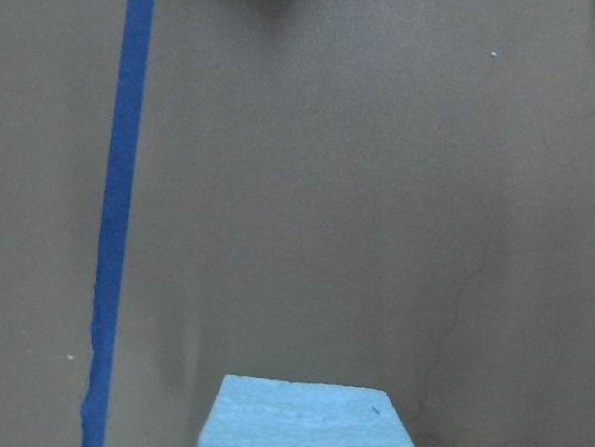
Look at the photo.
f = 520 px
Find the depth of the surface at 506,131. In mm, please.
190 mm
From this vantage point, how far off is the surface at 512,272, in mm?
191 mm
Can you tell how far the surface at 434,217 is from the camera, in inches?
7.5 in
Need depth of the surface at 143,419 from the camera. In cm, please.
18.7 cm
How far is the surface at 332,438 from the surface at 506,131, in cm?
12.3 cm
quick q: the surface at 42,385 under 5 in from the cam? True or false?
False
